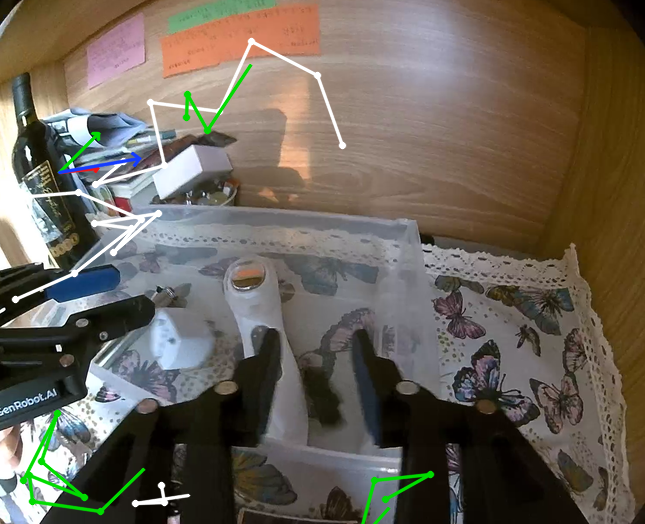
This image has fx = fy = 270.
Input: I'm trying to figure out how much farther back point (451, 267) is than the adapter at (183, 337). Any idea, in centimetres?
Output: 10.8 centimetres
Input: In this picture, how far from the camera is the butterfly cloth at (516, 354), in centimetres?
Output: 16.7 centimetres
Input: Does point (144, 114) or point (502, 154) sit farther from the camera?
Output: Point (144, 114)
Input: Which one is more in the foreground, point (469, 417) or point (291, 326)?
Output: Point (469, 417)
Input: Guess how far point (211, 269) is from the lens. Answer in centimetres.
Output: 24.8 centimetres
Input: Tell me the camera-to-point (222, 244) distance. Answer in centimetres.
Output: 27.2 centimetres
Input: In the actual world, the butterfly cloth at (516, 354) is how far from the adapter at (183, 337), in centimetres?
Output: 24.8 centimetres
